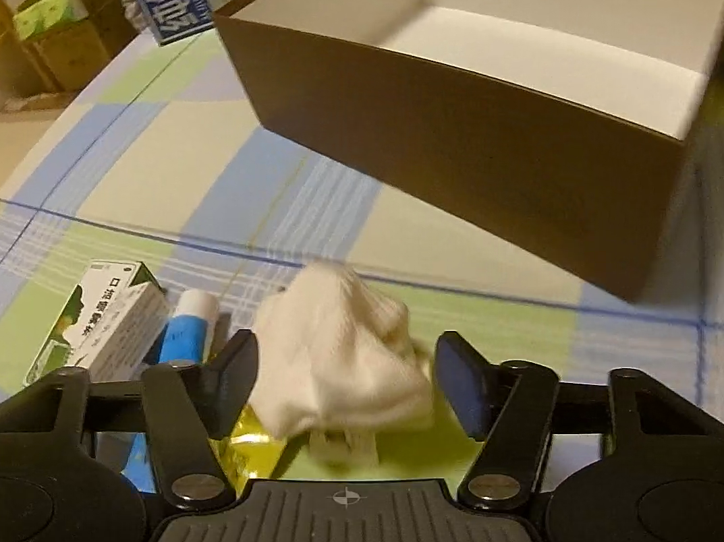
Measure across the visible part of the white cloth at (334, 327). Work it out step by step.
Physical size ~ 7.3 cm
Endpoints: (329, 263), (344, 429)
Size in the image = sqrt((344 - 329)**2 + (429 - 263)**2) = 167 px
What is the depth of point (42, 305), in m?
0.379
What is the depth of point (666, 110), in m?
0.330
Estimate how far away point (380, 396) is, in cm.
18.3
